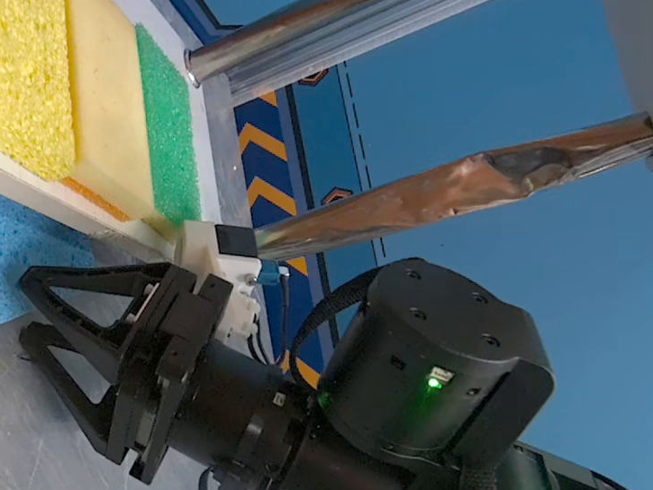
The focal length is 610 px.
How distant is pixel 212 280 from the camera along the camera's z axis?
294mm

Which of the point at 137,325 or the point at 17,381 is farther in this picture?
the point at 17,381

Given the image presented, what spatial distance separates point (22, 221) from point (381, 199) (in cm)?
24.8

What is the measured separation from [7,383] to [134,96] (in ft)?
0.552

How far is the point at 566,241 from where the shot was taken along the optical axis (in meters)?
0.861

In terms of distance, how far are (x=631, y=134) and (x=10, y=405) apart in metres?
0.384

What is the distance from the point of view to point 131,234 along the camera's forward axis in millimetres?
347

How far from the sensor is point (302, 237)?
0.467 metres

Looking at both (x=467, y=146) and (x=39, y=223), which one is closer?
(x=39, y=223)

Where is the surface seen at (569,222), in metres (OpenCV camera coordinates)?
(0.260, -0.016, 0.864)

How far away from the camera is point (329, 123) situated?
0.952 m

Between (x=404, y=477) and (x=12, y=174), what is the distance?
0.695 feet

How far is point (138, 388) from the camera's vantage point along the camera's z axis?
10.39 inches

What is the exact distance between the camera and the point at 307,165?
0.943 metres

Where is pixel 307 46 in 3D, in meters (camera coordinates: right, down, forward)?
(-0.041, -0.262, 0.956)

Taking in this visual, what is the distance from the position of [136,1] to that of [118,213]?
0.182 m

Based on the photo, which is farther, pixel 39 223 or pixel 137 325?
pixel 39 223

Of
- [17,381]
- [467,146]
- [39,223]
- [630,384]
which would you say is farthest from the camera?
[467,146]

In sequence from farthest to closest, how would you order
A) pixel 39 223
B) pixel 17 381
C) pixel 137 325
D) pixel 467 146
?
pixel 467 146, pixel 39 223, pixel 17 381, pixel 137 325

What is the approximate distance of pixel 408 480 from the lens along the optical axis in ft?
0.925

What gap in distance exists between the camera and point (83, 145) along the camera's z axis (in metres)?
0.273

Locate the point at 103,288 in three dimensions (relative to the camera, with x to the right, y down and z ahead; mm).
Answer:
(-111, 19, 292)
